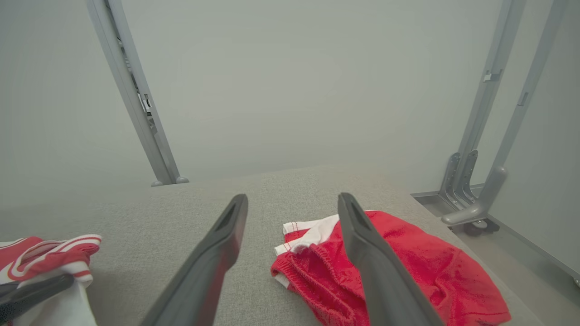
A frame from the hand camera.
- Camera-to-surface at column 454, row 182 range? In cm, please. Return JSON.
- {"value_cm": 81.1}
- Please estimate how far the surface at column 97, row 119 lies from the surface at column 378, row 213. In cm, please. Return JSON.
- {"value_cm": 75.1}
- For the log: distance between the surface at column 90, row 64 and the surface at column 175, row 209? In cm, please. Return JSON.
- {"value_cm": 50.3}
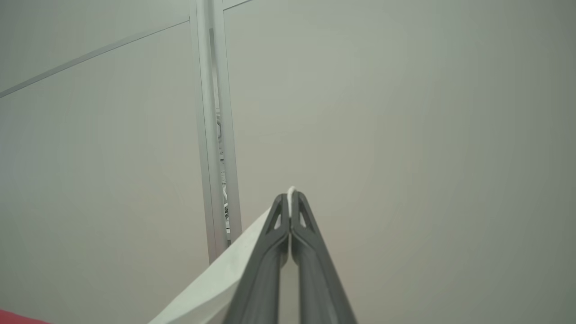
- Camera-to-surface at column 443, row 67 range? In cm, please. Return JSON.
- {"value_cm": 25.5}
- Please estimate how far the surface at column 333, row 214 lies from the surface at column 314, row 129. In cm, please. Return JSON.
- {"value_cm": 13.4}
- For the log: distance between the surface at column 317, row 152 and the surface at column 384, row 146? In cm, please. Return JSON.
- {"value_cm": 9.5}
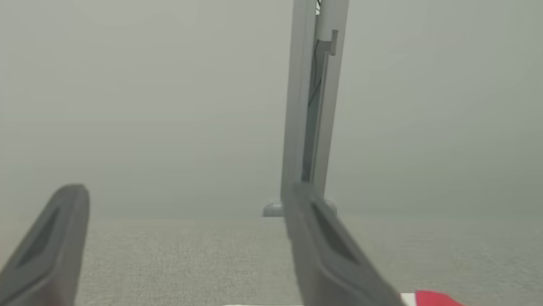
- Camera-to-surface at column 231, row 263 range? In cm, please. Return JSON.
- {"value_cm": 38.7}
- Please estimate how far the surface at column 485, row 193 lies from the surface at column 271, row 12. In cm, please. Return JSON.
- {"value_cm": 44.9}
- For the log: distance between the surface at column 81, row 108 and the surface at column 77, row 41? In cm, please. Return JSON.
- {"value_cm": 9.8}
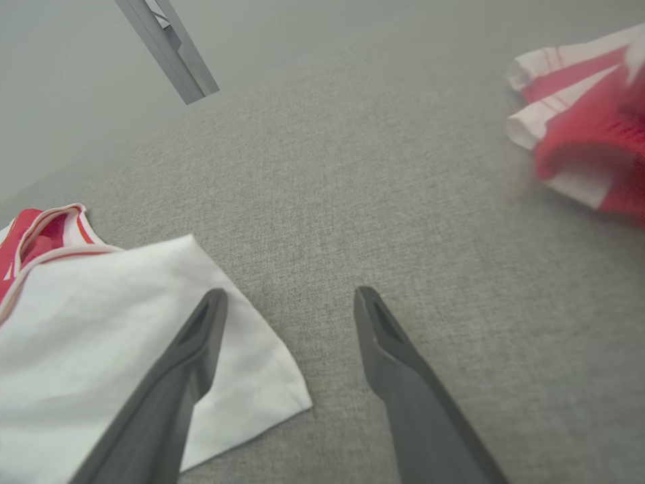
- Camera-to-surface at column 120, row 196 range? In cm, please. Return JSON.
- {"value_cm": 23.2}
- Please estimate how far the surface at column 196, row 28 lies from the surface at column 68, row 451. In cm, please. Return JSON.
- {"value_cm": 62.3}
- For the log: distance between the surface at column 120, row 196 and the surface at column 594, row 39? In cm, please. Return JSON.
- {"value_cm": 29.1}
